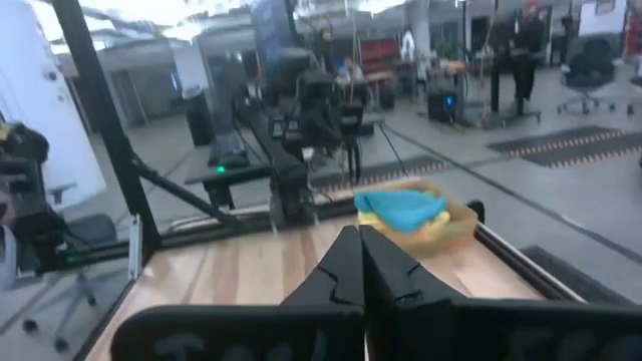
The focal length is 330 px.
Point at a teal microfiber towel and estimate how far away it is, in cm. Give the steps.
Pixel: (404, 209)
Opposite edges: (359, 211), (443, 211)
Span in pixels = 443 - 359 = 84 px
True span ≈ 17.0 cm
Depth = focal length × true span / span in pixels = 330 × 17.0 / 84 = 66.8 cm
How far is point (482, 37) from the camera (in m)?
4.33
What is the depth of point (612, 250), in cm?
184.9
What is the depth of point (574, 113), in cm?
437.3
